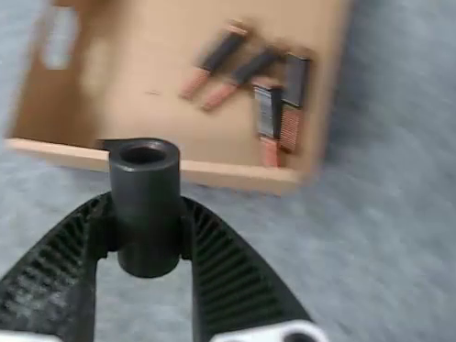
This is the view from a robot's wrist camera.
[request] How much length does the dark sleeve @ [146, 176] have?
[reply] It comes to about 4.3 centimeters.
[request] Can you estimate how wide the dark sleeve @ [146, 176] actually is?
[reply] It's about 2.0 centimeters across.
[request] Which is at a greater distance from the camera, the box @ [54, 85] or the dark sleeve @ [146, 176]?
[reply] Farther: the box
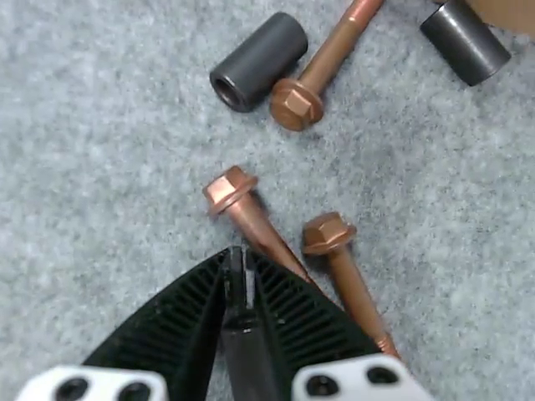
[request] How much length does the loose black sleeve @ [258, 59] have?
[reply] It comes to about 3.7 centimeters.
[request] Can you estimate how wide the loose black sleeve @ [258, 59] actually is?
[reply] It's about 1.6 centimeters across.
